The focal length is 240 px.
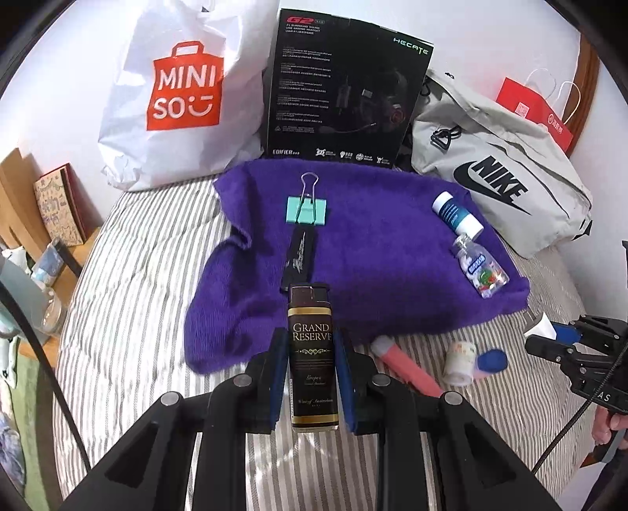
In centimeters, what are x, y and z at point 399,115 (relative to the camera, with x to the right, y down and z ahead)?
(13.3, -23.4, 28.5)

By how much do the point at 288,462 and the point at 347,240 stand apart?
21.1cm

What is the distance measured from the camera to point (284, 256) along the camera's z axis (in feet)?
0.741

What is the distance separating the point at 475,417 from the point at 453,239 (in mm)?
284

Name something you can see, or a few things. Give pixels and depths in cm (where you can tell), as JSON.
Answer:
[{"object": "purple towel", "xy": [373, 275], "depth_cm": 22.7}, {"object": "paper roll", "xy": [459, 362], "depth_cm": 16.2}, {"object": "pink tube", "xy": [406, 372], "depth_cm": 16.9}, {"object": "grey Nike bag", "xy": [499, 177], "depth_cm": 26.0}, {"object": "clear sanitizer bottle", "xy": [481, 269]}, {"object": "dark Grand Reserve lighter", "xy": [311, 354], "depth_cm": 11.2}]

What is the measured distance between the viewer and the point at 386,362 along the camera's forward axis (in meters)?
0.177

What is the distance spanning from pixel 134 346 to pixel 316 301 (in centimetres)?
16.5

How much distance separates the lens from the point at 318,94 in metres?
0.255

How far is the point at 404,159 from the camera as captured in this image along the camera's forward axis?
1.280 ft

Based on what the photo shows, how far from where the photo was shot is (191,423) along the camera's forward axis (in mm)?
61

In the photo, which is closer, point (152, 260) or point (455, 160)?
point (152, 260)

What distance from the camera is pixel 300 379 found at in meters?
0.106

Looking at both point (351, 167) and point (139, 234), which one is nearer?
point (139, 234)

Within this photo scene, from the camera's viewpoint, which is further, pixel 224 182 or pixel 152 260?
pixel 224 182

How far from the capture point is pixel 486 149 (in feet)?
0.858

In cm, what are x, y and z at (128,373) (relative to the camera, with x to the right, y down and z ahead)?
(-15.1, 8.3, 14.5)

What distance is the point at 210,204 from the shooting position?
267 mm

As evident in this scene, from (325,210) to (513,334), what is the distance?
280 millimetres
